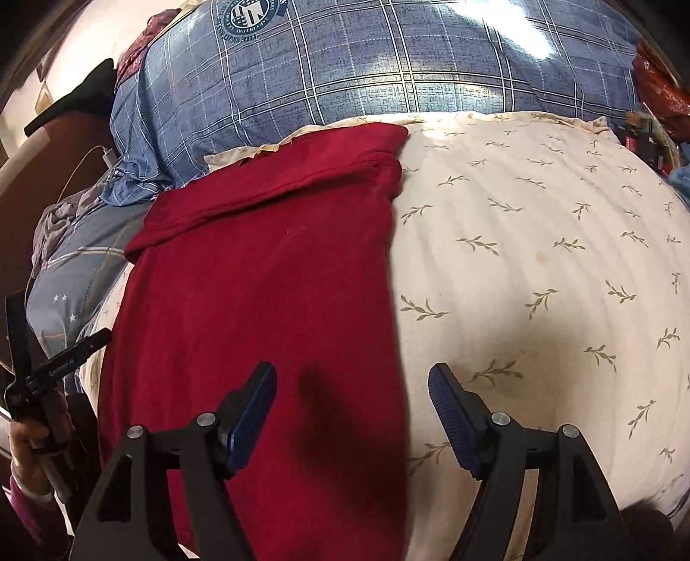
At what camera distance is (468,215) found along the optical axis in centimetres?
16.8

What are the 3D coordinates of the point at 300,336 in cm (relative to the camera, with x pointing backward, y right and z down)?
(-14.8, -2.8, 2.5)

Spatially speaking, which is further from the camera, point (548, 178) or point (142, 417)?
point (548, 178)

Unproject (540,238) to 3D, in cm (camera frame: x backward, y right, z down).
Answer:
(-14.0, 12.6, -3.6)

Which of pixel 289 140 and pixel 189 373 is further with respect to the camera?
pixel 289 140

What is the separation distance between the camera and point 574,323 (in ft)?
0.347

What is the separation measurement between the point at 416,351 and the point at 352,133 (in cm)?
26.1

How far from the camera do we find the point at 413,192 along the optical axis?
0.200m

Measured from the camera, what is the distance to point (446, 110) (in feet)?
1.062

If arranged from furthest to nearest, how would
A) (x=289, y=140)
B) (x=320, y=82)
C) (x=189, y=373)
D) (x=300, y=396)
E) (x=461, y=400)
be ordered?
(x=289, y=140)
(x=320, y=82)
(x=189, y=373)
(x=300, y=396)
(x=461, y=400)

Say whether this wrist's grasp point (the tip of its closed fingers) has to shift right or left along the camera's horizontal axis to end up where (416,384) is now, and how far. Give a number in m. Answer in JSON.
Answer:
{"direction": "right", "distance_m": 0.033}

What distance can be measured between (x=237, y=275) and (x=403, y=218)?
0.134 m

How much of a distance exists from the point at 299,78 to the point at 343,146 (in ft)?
0.752

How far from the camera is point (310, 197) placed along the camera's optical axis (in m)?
0.225

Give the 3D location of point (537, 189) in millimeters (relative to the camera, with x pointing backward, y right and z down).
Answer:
(-166, 155, -84)

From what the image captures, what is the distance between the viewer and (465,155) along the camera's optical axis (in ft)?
0.717

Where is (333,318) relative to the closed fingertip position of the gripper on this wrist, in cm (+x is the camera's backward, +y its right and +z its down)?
(-1.9, -1.0, -2.2)

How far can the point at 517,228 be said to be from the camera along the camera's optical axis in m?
0.149

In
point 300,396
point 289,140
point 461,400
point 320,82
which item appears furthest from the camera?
point 289,140

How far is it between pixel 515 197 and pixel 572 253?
64 mm

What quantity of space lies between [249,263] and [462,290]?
15.7 cm

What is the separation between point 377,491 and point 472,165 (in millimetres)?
256

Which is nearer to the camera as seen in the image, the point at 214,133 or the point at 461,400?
the point at 461,400

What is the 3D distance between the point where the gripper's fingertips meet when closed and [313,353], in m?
0.023

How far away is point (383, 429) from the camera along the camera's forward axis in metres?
0.115

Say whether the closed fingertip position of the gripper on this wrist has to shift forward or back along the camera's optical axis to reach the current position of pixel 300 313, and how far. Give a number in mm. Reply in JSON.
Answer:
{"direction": "forward", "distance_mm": 26}

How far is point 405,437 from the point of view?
0.114 metres
